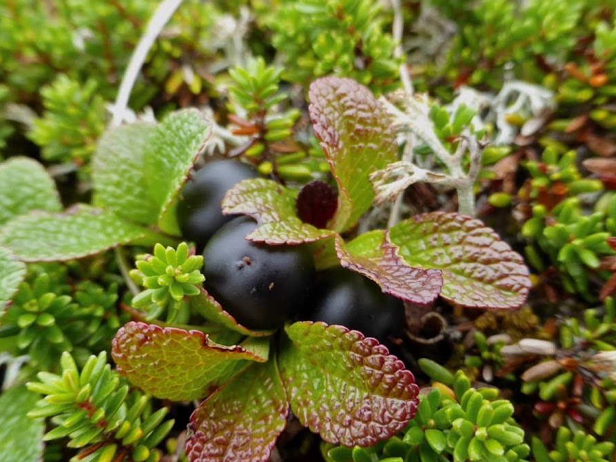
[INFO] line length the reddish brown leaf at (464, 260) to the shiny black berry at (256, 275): 0.020 m
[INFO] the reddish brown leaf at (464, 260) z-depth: 0.061 m
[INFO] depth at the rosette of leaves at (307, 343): 0.058 m
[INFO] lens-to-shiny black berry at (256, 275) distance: 0.058 m
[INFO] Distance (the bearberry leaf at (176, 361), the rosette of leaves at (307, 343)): 0.012 m
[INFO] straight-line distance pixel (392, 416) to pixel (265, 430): 0.012 m
